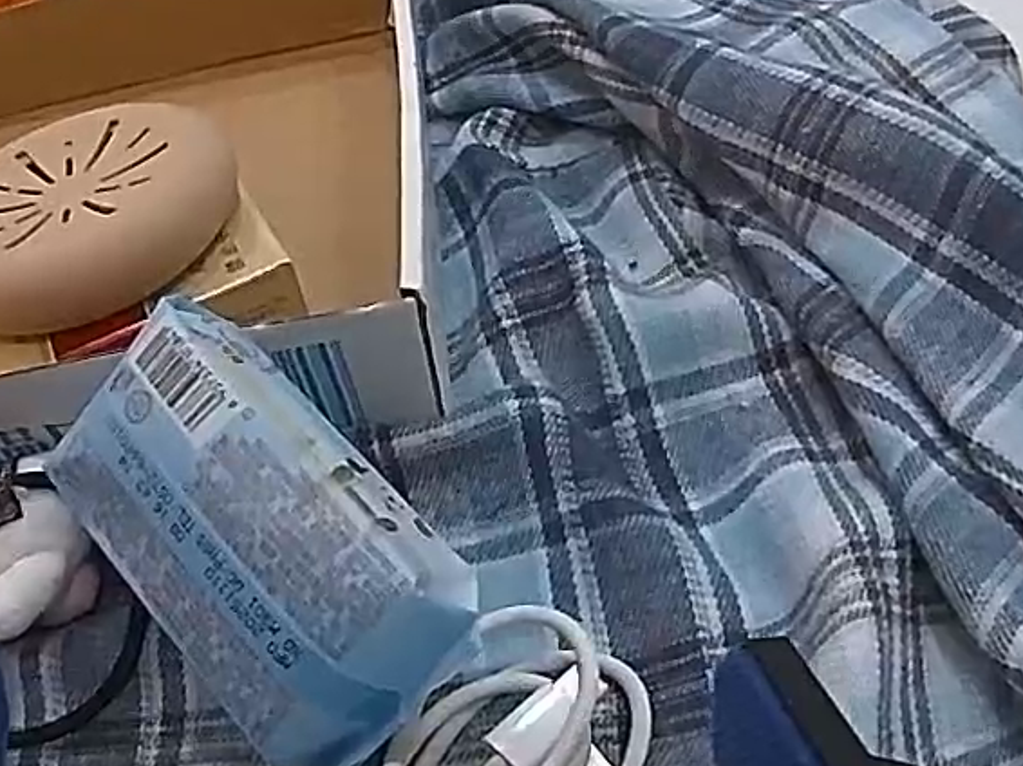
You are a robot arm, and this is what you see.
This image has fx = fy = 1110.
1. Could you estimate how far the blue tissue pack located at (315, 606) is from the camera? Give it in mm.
about 167 millimetres
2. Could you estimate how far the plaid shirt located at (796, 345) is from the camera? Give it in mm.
about 222 millimetres
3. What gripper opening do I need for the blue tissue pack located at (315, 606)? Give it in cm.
about 4.4 centimetres
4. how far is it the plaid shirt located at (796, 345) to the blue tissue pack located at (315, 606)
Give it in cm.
about 12.0 centimetres
